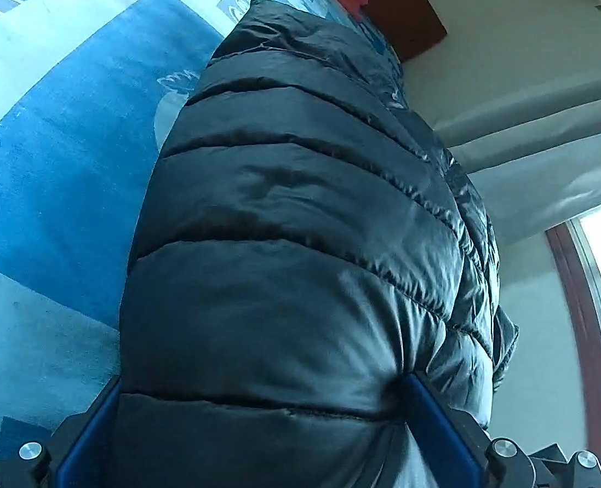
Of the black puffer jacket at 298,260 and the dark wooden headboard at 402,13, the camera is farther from the dark wooden headboard.
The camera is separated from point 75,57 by 10.4 centimeters.
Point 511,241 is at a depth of 71.6 centimeters.
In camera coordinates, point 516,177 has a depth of 68.1 centimeters.
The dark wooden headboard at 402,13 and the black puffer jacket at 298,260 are 176.4 centimeters apart.
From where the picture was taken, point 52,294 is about 8.0 centimeters away.
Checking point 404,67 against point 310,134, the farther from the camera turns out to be point 404,67.
